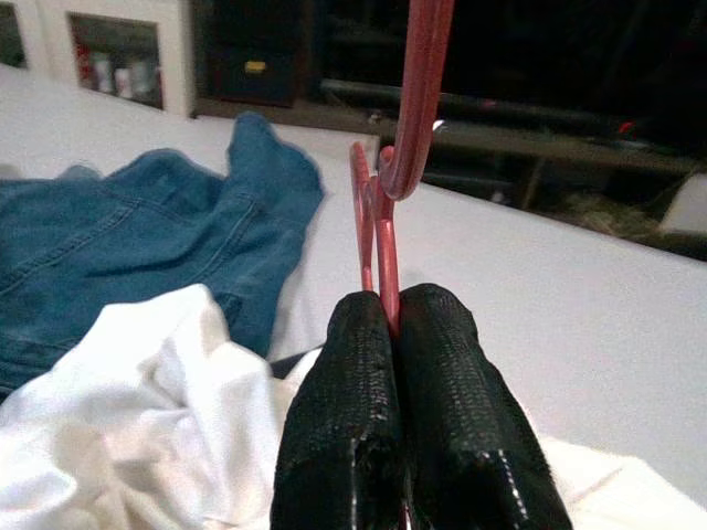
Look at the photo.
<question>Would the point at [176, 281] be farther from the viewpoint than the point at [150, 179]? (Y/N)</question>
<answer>N.</answer>
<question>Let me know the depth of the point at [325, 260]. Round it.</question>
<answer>About 39cm.</answer>
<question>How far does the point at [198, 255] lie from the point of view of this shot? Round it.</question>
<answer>About 34cm.</answer>
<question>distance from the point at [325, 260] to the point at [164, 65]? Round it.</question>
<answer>About 107cm.</answer>
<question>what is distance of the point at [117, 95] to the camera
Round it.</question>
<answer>About 127cm.</answer>
